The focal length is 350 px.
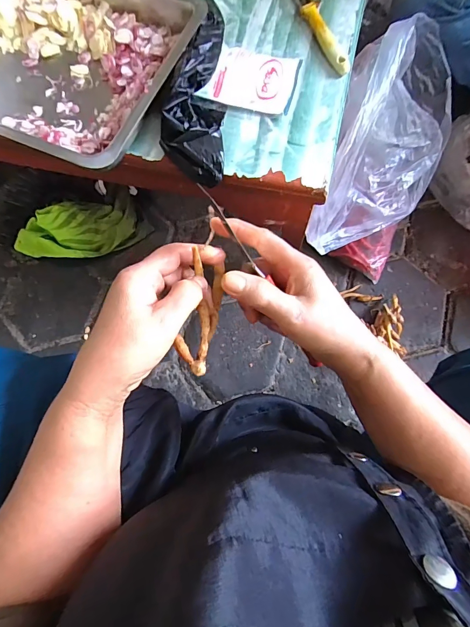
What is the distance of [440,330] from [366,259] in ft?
0.689

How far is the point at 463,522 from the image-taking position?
20.1 centimetres

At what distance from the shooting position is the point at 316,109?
43.5 cm

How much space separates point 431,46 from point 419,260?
1.232 ft

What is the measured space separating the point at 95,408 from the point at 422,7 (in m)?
0.800

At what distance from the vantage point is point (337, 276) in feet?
2.455

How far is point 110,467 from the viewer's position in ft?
0.878

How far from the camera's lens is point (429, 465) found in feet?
0.888

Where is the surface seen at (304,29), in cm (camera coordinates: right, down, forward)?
(9.3, -38.1, 46.8)

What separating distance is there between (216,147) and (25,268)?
57.9 centimetres

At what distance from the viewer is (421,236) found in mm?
747

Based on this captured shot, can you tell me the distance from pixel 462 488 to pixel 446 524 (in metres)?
0.077

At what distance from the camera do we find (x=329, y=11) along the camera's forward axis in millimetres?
476

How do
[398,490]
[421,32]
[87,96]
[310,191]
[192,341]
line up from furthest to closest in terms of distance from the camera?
[192,341], [421,32], [87,96], [310,191], [398,490]

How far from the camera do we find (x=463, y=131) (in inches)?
28.09

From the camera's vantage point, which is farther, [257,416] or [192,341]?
[192,341]

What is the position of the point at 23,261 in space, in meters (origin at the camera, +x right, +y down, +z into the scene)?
(-0.470, -0.117, 0.781)

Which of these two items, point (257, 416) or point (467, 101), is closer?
point (257, 416)

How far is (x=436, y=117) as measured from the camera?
0.611 m

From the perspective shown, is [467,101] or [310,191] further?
[467,101]

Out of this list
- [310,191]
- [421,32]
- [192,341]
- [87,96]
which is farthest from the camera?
[192,341]

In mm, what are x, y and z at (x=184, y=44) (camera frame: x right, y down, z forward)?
(-58, -310, 402)

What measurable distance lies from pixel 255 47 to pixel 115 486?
1.774 feet
